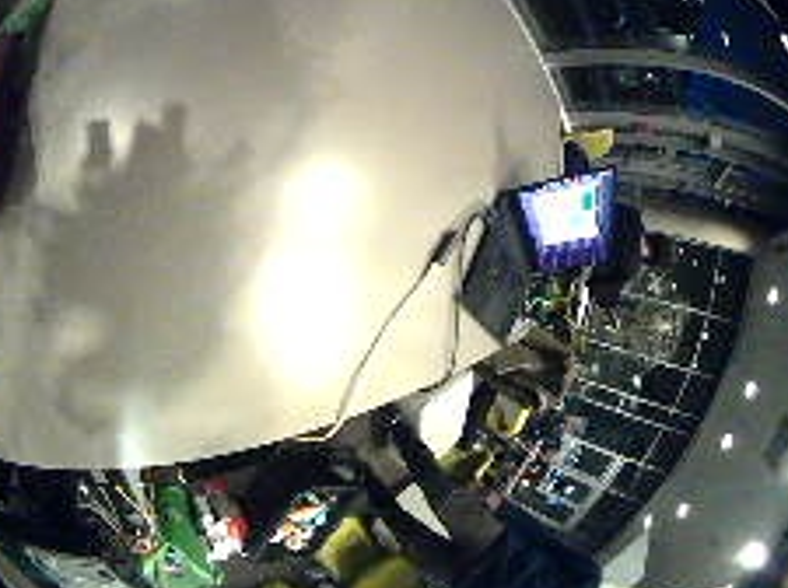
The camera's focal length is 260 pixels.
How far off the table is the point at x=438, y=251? Its height is 0.0in.
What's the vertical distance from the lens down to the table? The camera is at 9.0in.
